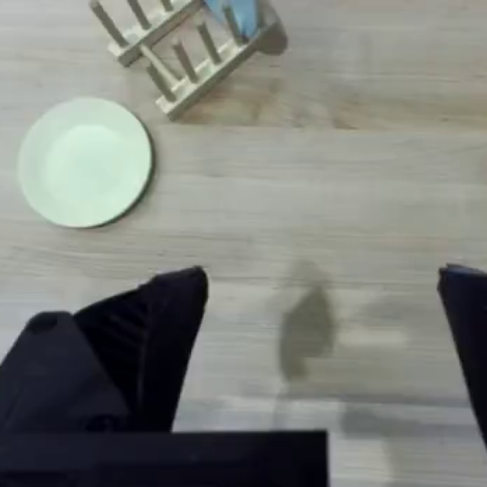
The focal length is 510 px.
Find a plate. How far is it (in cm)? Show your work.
Position in the image: (85, 152)
Opposite edges: (18, 162), (151, 162)
Span in the image = 151 − 18 = 133 px
Actual span ≈ 11.7 cm
Depth = focal length × actual span / span in the image = 510 × 11.7 / 133 = 44.9 cm
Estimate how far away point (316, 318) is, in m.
0.41
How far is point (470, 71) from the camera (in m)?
0.44
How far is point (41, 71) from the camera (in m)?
0.46
